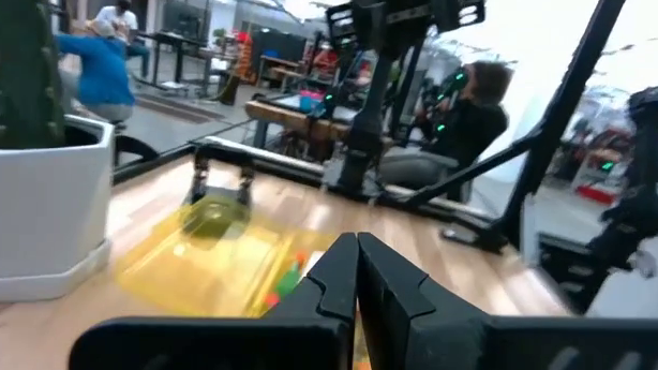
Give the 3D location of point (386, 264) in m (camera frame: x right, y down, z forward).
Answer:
(0.013, 0.018, 0.080)

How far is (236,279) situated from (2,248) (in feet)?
0.680

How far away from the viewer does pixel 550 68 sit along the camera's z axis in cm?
430.1

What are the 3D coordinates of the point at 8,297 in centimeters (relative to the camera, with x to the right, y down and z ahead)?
(-27.3, 9.6, 29.2)

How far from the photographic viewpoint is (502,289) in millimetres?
543

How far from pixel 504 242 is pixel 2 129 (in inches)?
28.71

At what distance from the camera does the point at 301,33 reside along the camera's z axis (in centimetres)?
500.5

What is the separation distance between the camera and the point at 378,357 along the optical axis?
7.8 centimetres

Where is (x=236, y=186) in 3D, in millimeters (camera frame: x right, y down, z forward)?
(-179, 2, 672)

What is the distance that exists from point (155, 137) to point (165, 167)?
2998mm

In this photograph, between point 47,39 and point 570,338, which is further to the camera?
point 47,39

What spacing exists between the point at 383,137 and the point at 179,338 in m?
0.720

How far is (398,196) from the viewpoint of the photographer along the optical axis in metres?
0.781

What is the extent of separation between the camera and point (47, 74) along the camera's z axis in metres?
0.283

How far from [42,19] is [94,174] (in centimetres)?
12.5

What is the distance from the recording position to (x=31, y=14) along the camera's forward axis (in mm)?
266

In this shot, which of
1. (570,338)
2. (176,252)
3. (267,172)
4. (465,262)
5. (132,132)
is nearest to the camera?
(570,338)

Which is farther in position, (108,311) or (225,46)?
(225,46)

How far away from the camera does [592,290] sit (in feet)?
2.497

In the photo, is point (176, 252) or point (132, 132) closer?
point (176, 252)

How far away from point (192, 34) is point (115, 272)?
552.2 cm

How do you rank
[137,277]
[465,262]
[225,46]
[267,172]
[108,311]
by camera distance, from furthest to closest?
1. [225,46]
2. [267,172]
3. [465,262]
4. [137,277]
5. [108,311]

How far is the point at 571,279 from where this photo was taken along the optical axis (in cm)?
76.3
